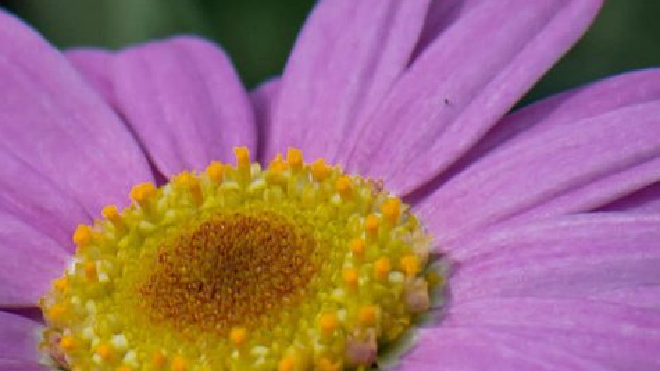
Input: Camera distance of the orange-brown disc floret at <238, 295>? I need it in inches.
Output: 5.1
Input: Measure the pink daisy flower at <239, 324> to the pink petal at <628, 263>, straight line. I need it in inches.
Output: 0.7
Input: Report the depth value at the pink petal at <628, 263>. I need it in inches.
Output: 4.7
